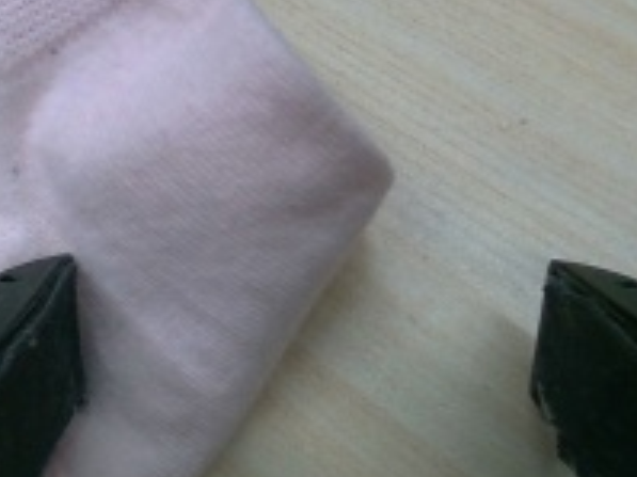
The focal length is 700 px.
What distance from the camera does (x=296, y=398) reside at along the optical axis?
0.358 ft

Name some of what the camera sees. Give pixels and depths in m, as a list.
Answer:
- cloth [52,148]: 0.098 m

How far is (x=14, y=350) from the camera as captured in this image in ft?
0.221

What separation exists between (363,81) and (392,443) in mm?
65

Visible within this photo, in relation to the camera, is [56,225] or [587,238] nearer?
[56,225]

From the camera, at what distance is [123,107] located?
0.312ft

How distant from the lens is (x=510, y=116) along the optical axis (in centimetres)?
12.8

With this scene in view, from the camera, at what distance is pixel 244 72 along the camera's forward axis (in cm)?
9.2

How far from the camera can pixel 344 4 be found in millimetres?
137

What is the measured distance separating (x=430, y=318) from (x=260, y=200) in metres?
0.037

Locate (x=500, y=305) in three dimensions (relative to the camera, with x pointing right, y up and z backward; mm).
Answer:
(29, -11, -115)

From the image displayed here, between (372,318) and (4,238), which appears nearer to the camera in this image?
(4,238)

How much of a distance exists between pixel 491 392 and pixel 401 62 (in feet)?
0.202

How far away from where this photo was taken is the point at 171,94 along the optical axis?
9.4cm

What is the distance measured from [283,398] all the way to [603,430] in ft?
0.155

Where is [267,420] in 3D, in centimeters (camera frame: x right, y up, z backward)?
(-0.8, -2.9, -10.8)

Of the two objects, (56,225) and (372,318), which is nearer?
(56,225)

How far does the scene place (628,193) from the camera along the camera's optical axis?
0.122 metres
